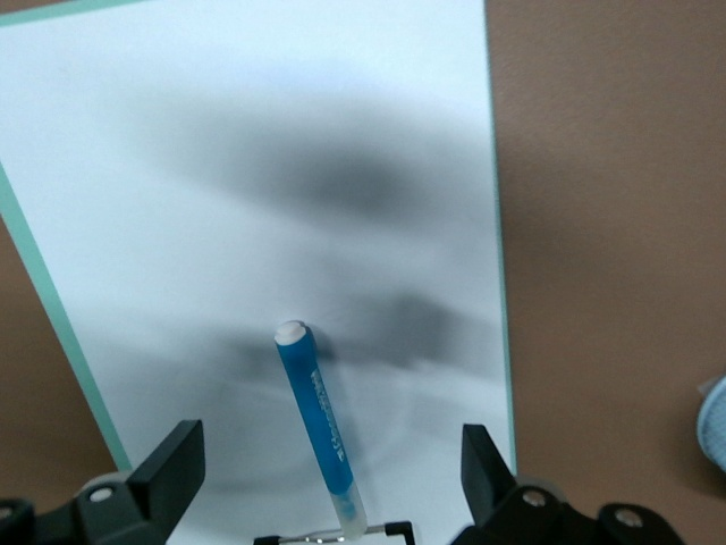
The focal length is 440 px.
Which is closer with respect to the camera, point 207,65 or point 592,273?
point 207,65

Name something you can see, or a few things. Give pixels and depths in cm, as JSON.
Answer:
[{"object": "blue marker", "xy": [317, 413], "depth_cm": 21.5}]

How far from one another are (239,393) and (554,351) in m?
0.162

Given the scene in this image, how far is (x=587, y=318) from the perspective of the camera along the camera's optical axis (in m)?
0.212

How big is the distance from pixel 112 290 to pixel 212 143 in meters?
0.088

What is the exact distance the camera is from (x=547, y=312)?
0.693ft

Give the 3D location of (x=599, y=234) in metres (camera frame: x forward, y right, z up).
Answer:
(0.198, 0.106, 0.018)

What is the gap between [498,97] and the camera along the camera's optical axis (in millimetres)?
179

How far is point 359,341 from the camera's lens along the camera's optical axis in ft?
0.711

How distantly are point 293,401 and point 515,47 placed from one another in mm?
193

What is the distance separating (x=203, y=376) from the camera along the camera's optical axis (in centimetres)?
22.5

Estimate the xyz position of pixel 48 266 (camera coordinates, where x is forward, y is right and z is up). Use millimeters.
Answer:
(207, -151, 4)

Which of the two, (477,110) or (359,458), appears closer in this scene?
(477,110)

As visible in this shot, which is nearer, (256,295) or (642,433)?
(256,295)

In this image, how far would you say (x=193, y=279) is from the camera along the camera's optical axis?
207 mm

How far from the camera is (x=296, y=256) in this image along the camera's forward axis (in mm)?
203

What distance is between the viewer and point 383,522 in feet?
0.840

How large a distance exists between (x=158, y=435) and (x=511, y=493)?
202 millimetres
